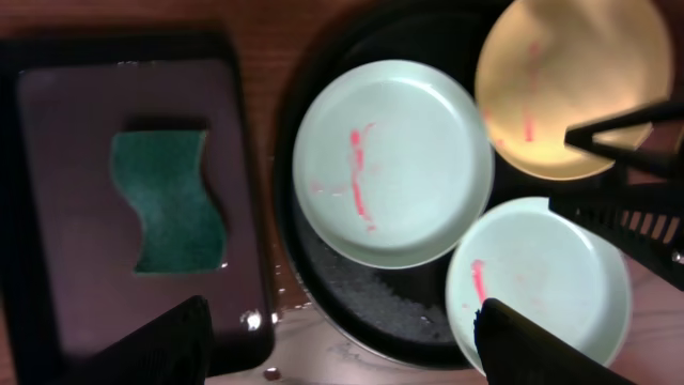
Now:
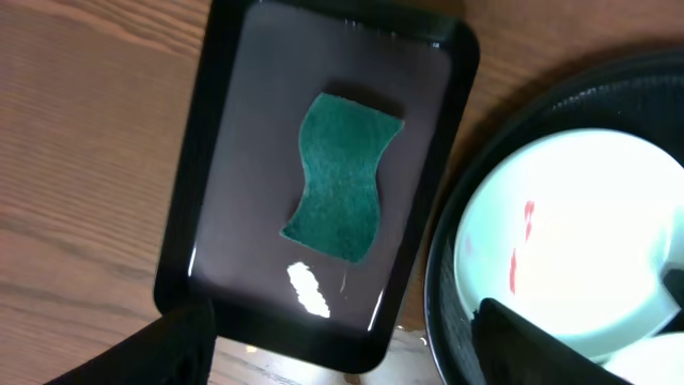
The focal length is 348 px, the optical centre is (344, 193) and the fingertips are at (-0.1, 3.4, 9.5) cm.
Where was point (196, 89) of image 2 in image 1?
out of view
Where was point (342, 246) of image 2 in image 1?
[196, 259]
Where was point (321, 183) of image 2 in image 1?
[153, 213]
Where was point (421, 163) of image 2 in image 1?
[243, 159]
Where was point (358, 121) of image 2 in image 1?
[161, 146]
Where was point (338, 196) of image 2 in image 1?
[172, 218]
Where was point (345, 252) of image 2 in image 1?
[202, 263]
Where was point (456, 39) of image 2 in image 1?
[216, 46]
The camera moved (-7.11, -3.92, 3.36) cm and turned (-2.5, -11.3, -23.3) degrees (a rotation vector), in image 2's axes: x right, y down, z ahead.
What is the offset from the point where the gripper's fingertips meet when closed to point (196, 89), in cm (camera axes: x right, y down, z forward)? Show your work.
In image 1: out of view, so can't triangulate
Estimated depth ≈ 24.3 cm
Right of the camera = (x - centre x) * depth / focal length = (196 - 344) * 24.3 / 348 = -10.3 cm
Down from the camera = (y - centre y) * depth / focal length = (89 - 193) * 24.3 / 348 = -7.3 cm
Offset = (right, down, depth) - fingertips = (-10.3, -7.3, 24.3) - (-0.1, 3.4, 9.5) = (-10.2, -10.7, 14.8) cm
Would closing now pinch that exact spot? no
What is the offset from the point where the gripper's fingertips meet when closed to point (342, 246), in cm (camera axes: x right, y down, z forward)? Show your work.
In image 1: (196, 259)
Lens distortion: small
Corrected for the turn = (196, 259) rotated by (2.5, 11.3, 23.3) degrees = (261, 194)
Shift in x = 261 - 342 = -81 px
Pixels from centre = 261 - 344 = -83 px
Depth = (focal length * move right - pixels from centre * move ahead) / shift = (348 * (-7.11) - (-83) * 3.36) / (-81) = (-2474.28 - (-278.88)) / (-81) = -2195.4 / (-81) = 27.1 cm
Right of the camera = (x - centre x) * depth / focal length = (342 - 344) * 27.1 / 348 = -0.2 cm
Down from the camera = (y - centre y) * depth / focal length = (246 - 193) * 27.1 / 348 = 4.1 cm
Offset = (right, down, depth) - fingertips = (-0.2, 4.1, 27.1) - (-0.1, 3.4, 9.5) = (-0.1, 0.7, 17.6) cm
Would closing now pinch that exact spot? no
